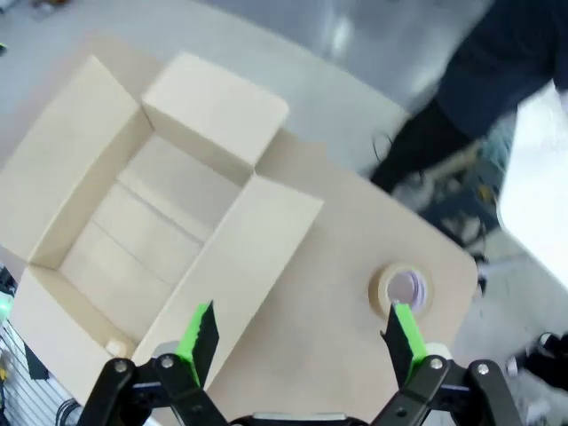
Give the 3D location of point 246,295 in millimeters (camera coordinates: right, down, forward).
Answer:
(-48, 95, 393)

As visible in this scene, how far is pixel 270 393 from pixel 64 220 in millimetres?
470

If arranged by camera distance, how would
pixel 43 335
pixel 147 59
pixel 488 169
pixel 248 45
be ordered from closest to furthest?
pixel 43 335 → pixel 147 59 → pixel 488 169 → pixel 248 45

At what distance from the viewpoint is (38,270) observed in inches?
16.96

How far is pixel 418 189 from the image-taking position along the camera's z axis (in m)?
1.613

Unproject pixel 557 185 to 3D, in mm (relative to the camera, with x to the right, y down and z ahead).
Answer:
(813, -108, 683)

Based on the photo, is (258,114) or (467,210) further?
(467,210)

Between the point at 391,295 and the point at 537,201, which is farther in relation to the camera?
the point at 537,201

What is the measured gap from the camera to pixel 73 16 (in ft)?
5.732

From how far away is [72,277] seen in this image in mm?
507

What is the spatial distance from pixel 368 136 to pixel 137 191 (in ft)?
4.559

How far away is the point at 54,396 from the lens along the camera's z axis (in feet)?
1.814

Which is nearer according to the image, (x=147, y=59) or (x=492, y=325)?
(x=147, y=59)

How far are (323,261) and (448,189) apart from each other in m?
1.343

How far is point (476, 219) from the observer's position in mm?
1582

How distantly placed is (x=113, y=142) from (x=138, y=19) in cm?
196.6

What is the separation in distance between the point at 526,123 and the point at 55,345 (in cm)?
125.4

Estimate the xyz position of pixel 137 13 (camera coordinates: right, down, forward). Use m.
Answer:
(-1.074, -1.515, 1.778)

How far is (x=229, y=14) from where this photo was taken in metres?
1.829

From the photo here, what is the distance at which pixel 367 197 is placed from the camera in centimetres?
59.9

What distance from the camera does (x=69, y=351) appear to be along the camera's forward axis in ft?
1.260

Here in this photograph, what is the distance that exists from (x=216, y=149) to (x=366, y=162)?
1.253 metres

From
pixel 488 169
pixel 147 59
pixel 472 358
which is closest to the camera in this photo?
pixel 147 59
